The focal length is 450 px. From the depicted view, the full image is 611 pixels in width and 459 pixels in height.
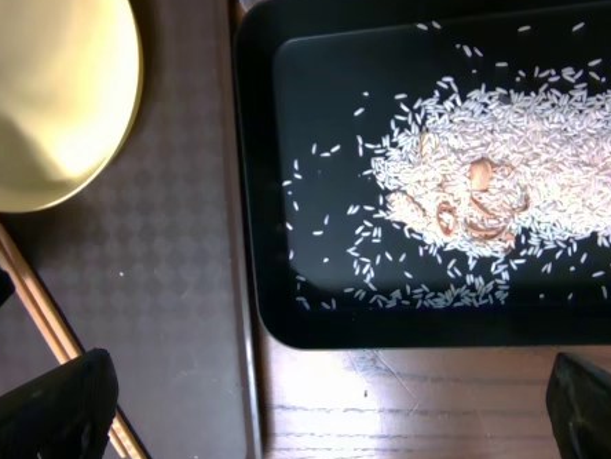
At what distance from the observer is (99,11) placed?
279mm

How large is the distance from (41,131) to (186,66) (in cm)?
11.0

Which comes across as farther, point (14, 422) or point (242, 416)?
point (242, 416)

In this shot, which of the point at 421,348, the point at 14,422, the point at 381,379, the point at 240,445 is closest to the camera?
the point at 14,422

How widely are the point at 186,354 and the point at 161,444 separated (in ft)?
0.236

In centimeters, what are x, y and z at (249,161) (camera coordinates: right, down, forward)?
(-3.1, -3.8, 25.5)

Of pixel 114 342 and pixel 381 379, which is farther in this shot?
pixel 114 342

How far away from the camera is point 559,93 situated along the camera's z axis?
0.239 meters

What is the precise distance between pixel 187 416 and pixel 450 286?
19.9 centimetres

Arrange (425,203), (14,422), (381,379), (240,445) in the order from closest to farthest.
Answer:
(14,422) < (425,203) < (381,379) < (240,445)

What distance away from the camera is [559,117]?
241 millimetres

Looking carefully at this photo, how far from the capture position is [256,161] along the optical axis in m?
0.260

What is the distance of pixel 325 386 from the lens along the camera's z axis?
29.4cm

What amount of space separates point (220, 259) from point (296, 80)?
121 mm

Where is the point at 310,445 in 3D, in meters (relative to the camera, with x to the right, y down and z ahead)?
(0.004, 0.146, 0.302)

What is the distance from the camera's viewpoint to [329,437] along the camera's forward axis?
29.9 cm

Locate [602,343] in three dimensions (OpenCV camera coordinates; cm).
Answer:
(15.4, 5.9, 22.3)

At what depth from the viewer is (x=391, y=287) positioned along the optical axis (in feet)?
0.898

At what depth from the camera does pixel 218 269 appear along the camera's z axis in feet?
0.960

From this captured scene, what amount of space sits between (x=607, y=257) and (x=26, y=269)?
0.375 m

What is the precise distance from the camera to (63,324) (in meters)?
0.322

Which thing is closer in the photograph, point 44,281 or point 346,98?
point 346,98

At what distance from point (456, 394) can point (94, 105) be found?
29.6 cm
